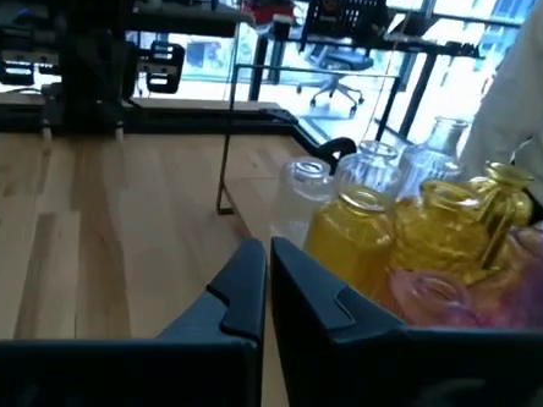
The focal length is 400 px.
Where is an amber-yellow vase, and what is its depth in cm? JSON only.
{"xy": [499, 187], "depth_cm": 31.7}
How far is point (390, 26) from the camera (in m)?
2.599
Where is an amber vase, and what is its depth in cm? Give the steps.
Location: (350, 230)
Opposite edges: (320, 208), (389, 256)
Apparent size = √((389 − 320)² + (256 − 208)²) = 84 px
Actual size ≈ 5.8 cm
Depth = focal length × actual size ÷ apparent size = 400 × 5.8 ÷ 84 = 27.6 cm
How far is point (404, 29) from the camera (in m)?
2.754
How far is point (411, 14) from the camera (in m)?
2.831
